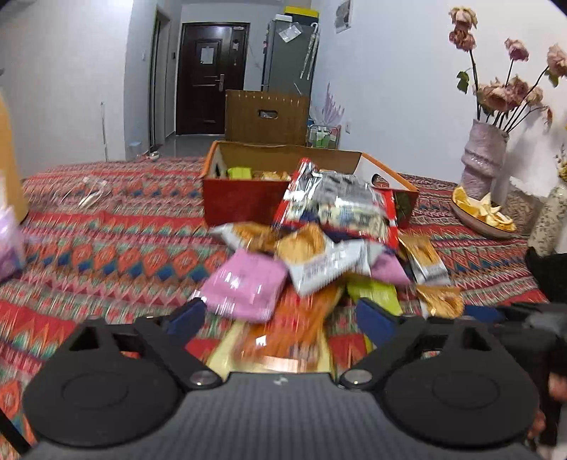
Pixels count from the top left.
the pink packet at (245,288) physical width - 62 mm
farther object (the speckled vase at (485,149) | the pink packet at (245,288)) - the speckled vase
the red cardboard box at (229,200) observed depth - 322 mm
